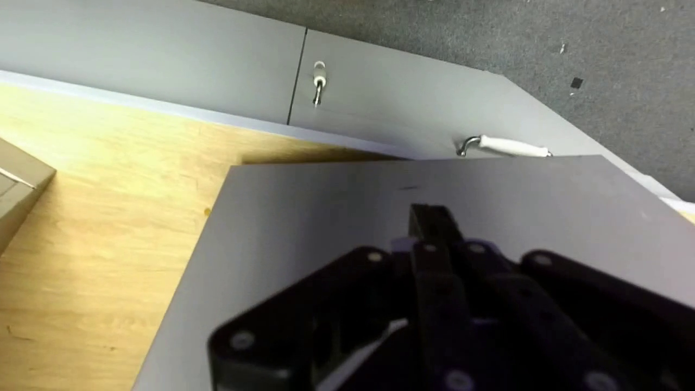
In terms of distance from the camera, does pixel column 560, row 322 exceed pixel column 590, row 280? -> No.
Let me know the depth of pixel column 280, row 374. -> 8.7 cm.
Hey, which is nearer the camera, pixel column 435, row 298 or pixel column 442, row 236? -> Pixel column 435, row 298.
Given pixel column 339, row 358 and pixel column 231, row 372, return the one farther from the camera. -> Pixel column 339, row 358.
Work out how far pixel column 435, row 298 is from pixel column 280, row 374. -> 3.9 cm.
